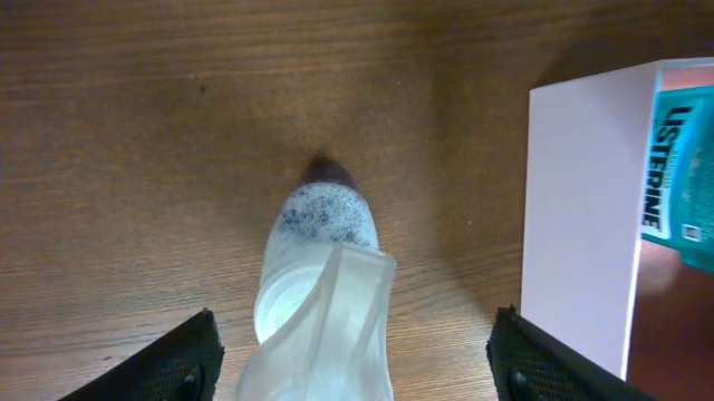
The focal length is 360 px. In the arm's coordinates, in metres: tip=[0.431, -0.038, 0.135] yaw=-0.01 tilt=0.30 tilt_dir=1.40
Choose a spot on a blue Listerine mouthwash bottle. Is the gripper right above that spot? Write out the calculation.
Blue Listerine mouthwash bottle: pixel (677, 218)
Where the gripper would land: (354, 329)
Offset right in the image ≈ 0.127 m
Offset up in the image ≈ 0.021 m
Image right, in the arm's axes = (cos(yaw), sin(yaw)) = (cos(-0.01), sin(-0.01)) = (1.000, -0.010)
Image up, in the arm's axes = (-sin(yaw), cos(yaw)) = (0.010, 1.000)
Move = offset right × image right + offset up × image up = 0.127 × (1.000, -0.010) + 0.021 × (0.010, 1.000) = (0.127, 0.020) m
Goal = tip + move = (0.431, -0.038) + (0.127, 0.020) = (0.558, -0.018) m
Length of the move = √(0.127² + 0.020²) = 0.129 m
Lined up (within 0.02 m)? 0.129 ≥ 0.02, so no
